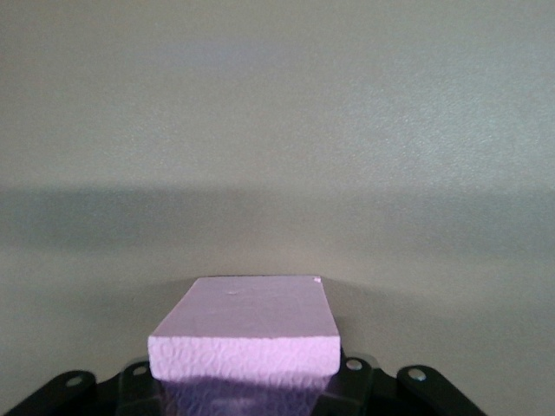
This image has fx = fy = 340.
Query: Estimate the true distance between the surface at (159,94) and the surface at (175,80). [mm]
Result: 10
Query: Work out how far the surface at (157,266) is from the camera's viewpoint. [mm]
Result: 167
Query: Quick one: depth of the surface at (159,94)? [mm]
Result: 159
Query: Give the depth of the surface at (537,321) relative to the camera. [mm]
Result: 162
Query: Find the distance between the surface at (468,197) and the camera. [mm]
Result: 157
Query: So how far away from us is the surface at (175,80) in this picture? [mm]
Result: 158
